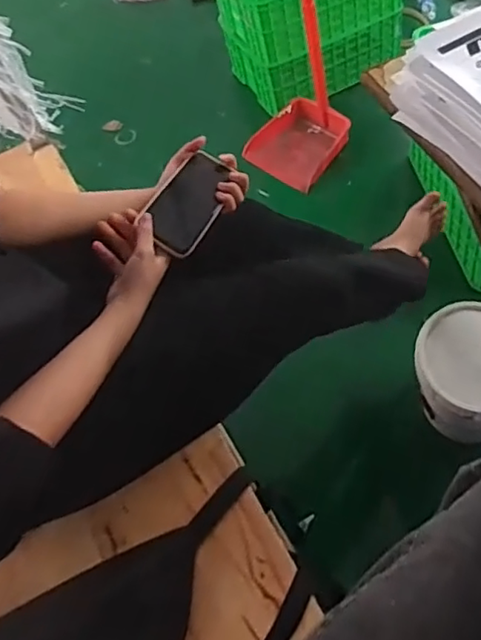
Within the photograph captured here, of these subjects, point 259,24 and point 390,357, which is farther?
point 390,357

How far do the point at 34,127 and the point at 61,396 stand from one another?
23.21 inches

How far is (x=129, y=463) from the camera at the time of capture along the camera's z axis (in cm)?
75.4

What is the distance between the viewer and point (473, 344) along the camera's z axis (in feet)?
3.963

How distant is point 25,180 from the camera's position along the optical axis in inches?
41.79

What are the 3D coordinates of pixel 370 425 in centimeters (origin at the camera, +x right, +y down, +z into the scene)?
(45.5, 34.0, 209.6)

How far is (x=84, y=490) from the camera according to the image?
73.4 centimetres

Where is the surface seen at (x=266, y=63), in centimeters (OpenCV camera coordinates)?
(7.7, -86.1, 184.3)

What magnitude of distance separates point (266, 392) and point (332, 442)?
0.308 m

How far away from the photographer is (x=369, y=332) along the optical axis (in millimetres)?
2132

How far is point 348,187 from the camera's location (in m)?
1.855

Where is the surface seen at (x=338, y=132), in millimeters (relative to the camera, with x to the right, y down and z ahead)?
(330, -637, 1890)

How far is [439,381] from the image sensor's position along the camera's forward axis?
1.234m

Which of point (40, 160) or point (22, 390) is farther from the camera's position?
point (40, 160)

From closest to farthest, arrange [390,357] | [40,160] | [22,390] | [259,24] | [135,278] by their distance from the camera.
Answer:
1. [22,390]
2. [135,278]
3. [40,160]
4. [259,24]
5. [390,357]

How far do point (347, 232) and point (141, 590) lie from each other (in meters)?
1.383

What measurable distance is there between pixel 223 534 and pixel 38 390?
25.7cm

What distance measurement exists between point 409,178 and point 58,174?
1.158 meters

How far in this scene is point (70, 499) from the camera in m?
0.728

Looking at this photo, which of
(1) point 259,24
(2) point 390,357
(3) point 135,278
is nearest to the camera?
(3) point 135,278

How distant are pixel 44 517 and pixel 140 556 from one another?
0.107 meters

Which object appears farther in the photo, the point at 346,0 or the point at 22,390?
the point at 346,0

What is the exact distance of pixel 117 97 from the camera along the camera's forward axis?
2.219 metres
